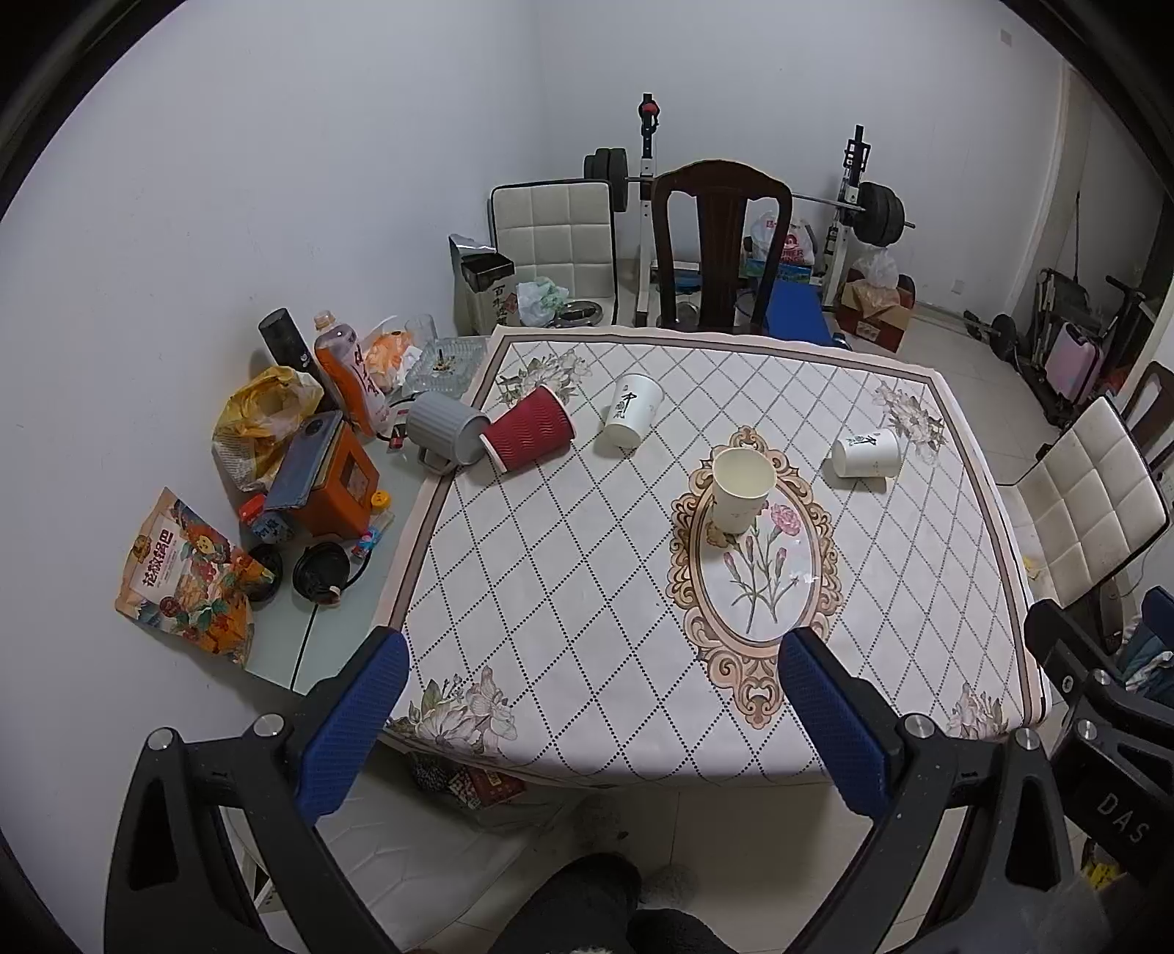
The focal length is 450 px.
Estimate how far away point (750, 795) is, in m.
0.891
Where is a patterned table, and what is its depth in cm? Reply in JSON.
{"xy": [573, 587], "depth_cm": 50.9}
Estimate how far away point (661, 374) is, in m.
0.716
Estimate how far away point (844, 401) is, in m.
0.660
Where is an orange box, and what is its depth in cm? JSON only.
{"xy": [333, 481], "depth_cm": 50.0}
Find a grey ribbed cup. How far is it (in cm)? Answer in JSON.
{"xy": [445, 429], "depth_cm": 57.5}
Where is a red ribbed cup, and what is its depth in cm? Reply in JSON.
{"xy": [530, 435], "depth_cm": 57.6}
